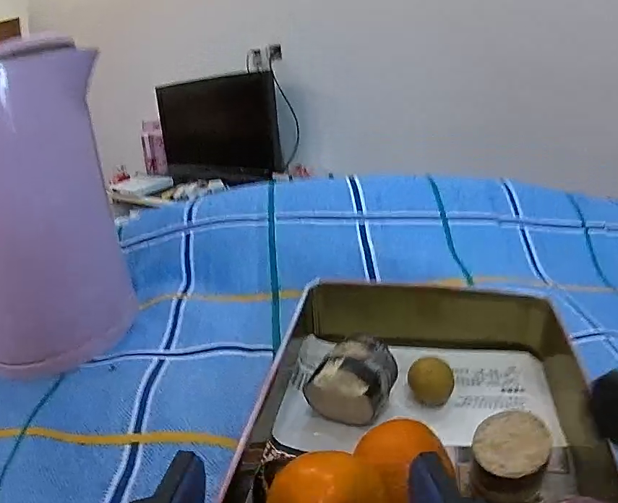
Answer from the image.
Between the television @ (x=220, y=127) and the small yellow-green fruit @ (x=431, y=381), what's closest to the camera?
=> The small yellow-green fruit
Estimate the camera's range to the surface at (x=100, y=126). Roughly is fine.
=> Roughly 288 cm
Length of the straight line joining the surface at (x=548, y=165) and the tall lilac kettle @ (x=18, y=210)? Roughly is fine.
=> Roughly 142 cm
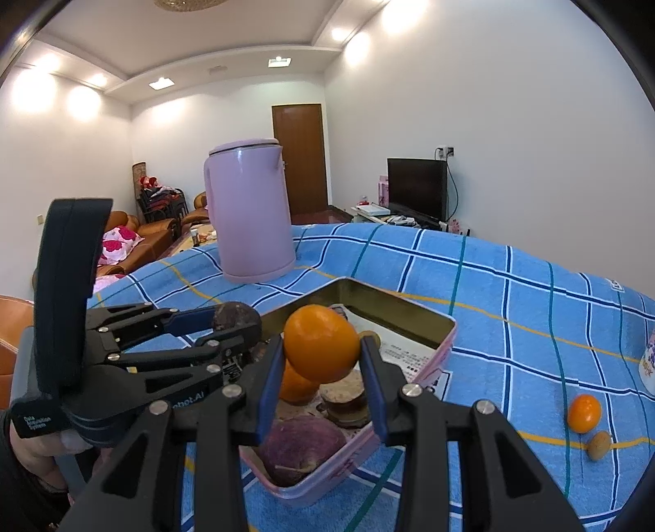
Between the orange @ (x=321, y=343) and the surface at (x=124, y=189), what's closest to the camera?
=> The orange @ (x=321, y=343)
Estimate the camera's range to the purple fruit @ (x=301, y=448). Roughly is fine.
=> Roughly 11 cm
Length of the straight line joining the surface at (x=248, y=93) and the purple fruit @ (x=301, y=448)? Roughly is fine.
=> Roughly 479 cm
